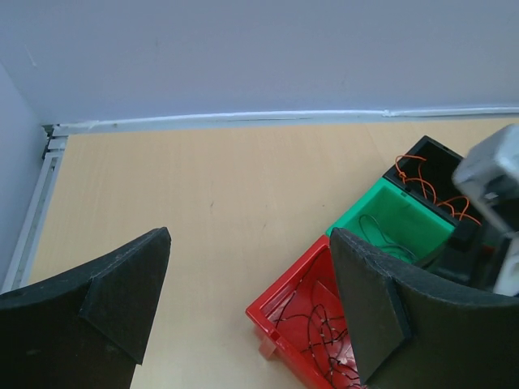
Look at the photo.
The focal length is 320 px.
> Would the red rectangular bin at (309, 338) require a move to the left to line up with the stationary gripper? Yes or no?
Yes
> Is 0.07 m forward too short, in the sense that the gripper's fingertips would stop short of the green rectangular bin at (386, 211)? Yes or no?
Yes
> Hey, how would you shift the red rectangular bin at (309, 338) so it ends up where the green rectangular bin at (386, 211) is? Use the camera's left/right, up/down and forward/back.
0.109 m right; 0.138 m up; 0.061 m forward
